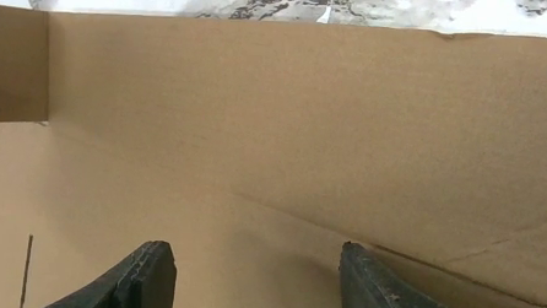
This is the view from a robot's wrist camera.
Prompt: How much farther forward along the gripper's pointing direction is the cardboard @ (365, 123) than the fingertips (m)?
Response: 0.032 m

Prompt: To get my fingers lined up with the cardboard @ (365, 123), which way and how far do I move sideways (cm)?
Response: right: 3.1 cm

